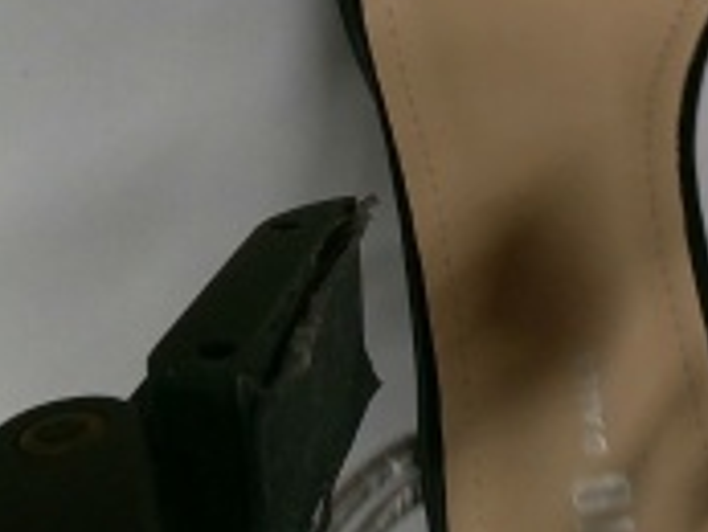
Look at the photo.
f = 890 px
From the camera, how far is pixel (231, 493)?
1. 4 cm
2. 8 cm
2
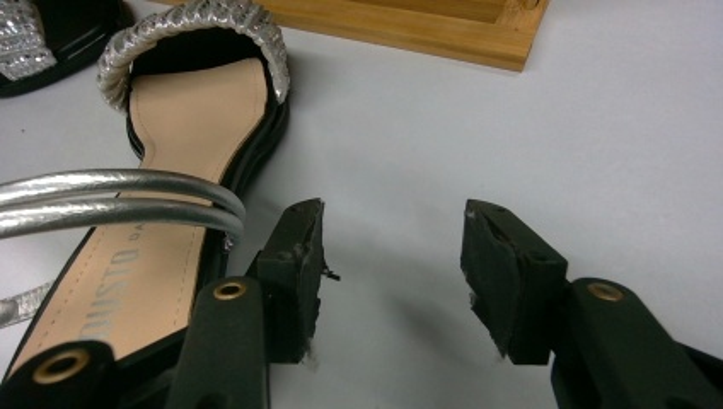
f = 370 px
From the camera, how far is pixel (183, 193)?
1. 9 cm
2. 45 cm
3. 20 cm
1
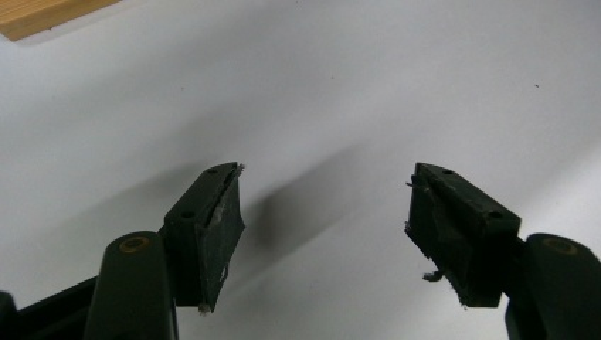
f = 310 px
From the camera, how far is pixel (253, 242)?
1. 8 cm
2. 13 cm
3. 5 cm
2
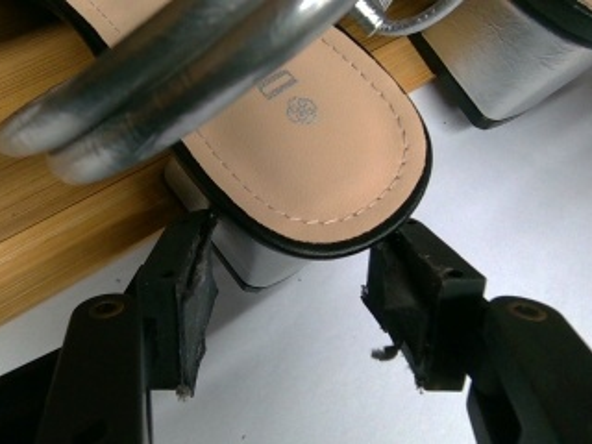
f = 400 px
From the camera, how far is pixel (248, 400)?
1. 56 cm
2. 13 cm
3. 116 cm
4. 27 cm
2
